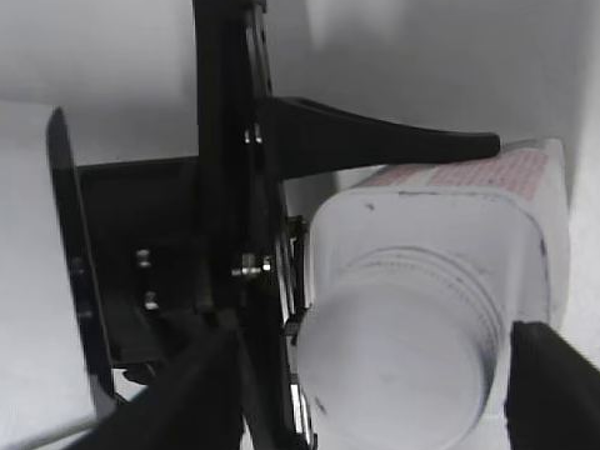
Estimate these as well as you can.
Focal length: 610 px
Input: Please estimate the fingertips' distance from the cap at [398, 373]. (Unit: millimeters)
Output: About 4 mm
